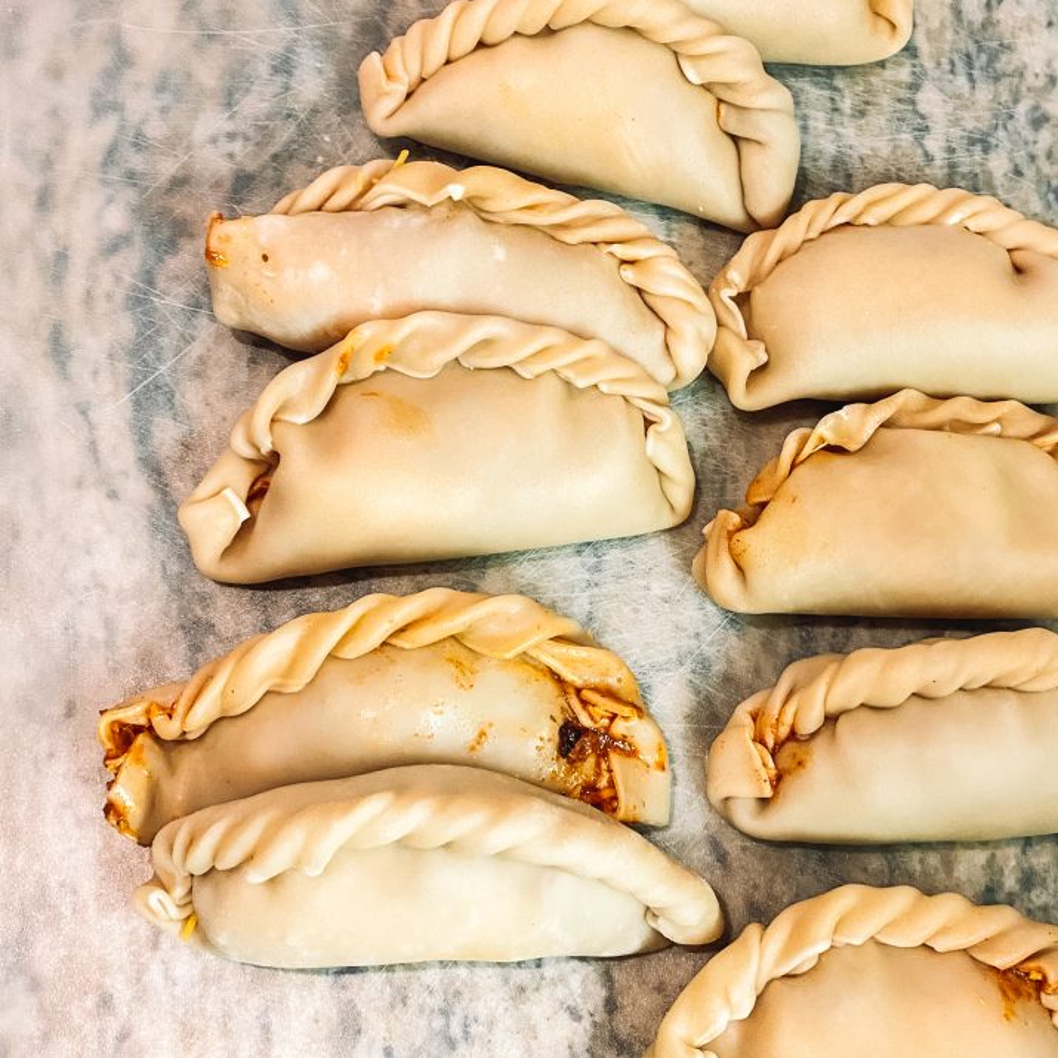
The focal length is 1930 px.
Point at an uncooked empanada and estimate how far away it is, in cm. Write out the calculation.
Pixel: (418, 875)
Endpoints: (153, 866), (708, 888)
Apparent size = √((708 − 153)² + (888 − 866)²) = 555 px
Physical size ≈ 12.5 cm
Distance = focal length × physical size / apparent size = 1930 × 12.5 / 555 = 43.5 cm
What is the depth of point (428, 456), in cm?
46.1
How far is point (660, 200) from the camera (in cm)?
51.3
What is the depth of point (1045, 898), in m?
0.48
